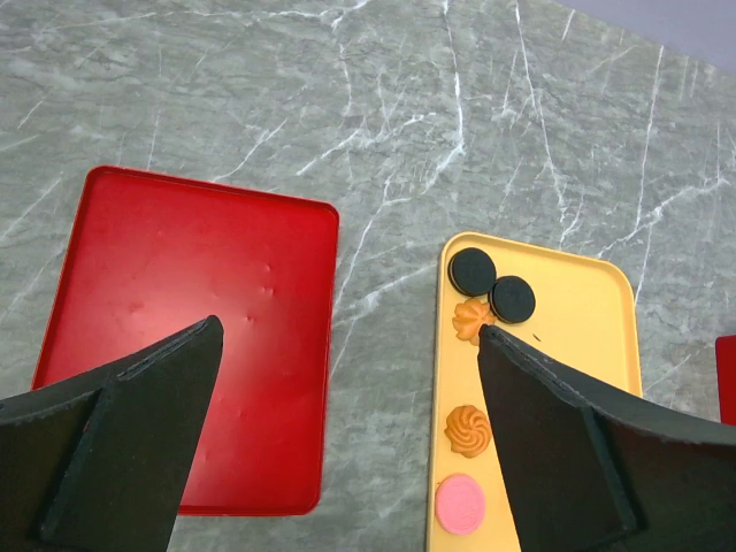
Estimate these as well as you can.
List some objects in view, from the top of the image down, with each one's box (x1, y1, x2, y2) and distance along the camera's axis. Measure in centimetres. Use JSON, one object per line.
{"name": "red object", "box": [32, 167, 338, 515], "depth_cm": 34.7}
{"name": "yellow tray", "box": [427, 232, 642, 552], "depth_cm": 45.1}
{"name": "black sandwich cookie", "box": [448, 247, 497, 297], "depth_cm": 41.4}
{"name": "black sandwich cookie", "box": [489, 276, 536, 324], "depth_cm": 41.8}
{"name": "red object", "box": [715, 336, 736, 425], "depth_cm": 49.0}
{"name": "swirl butter cookie", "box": [444, 405, 492, 459], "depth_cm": 37.3}
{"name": "pink round cookie", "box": [435, 475, 485, 536], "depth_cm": 35.9}

